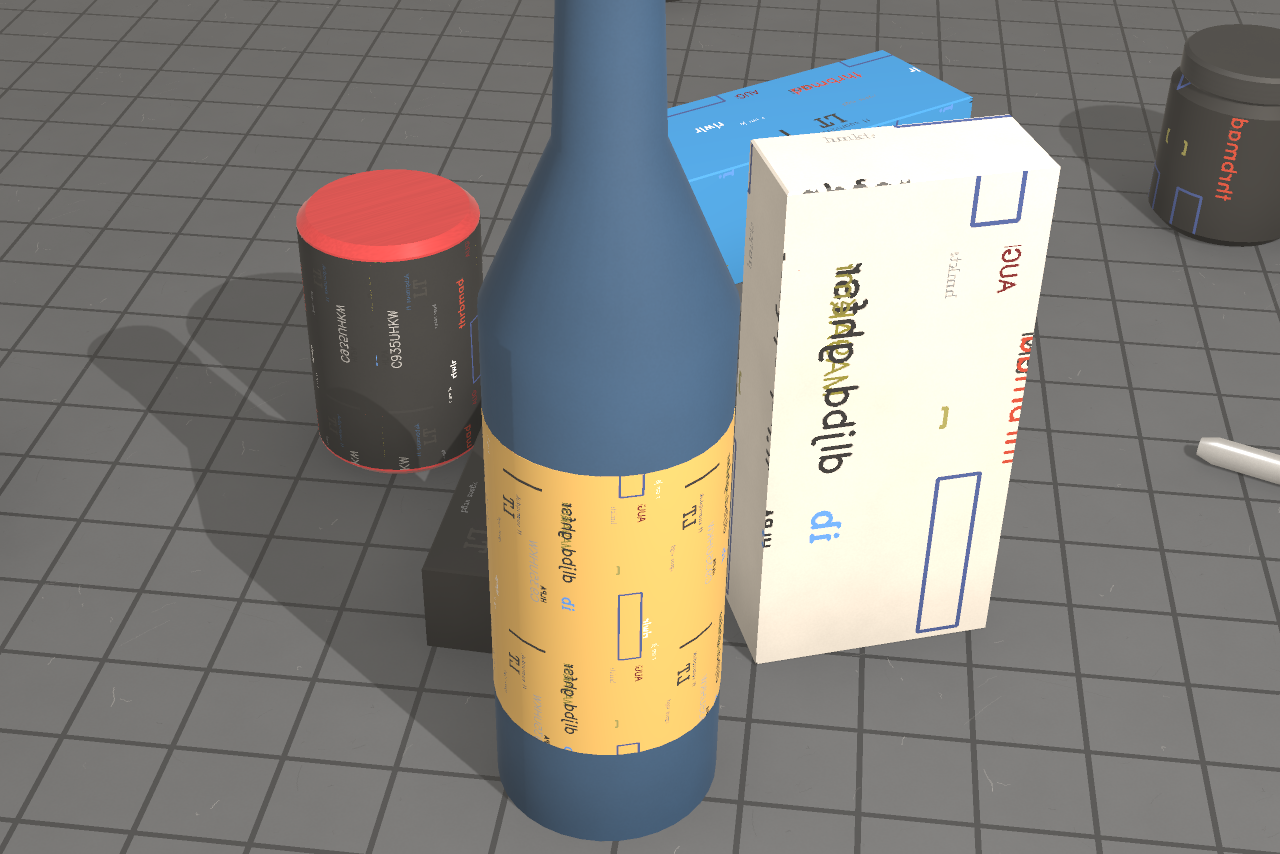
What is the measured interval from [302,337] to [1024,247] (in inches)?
15.27

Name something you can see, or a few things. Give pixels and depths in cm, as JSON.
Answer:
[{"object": "can", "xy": [393, 317], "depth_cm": 70.9}]

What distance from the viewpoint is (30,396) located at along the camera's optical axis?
0.802 metres

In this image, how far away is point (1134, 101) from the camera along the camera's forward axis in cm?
107.8

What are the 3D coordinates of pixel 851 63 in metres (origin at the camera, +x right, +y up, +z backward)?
(0.113, 0.194, -0.954)

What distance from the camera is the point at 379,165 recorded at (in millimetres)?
994

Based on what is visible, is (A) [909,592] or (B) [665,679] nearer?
(B) [665,679]

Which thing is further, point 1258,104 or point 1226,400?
point 1258,104

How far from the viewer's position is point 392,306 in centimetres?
70.6

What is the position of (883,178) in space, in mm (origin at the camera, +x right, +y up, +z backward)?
(76, 78, -559)

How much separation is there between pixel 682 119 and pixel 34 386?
33.6 centimetres

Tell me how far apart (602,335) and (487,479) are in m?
0.078

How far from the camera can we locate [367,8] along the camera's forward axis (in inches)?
46.56

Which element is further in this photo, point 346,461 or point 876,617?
point 346,461

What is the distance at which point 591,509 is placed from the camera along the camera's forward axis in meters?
0.512

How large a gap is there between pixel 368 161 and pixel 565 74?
55.2cm

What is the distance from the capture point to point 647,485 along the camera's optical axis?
20.05 inches

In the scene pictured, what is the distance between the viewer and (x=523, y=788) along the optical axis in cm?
59.4
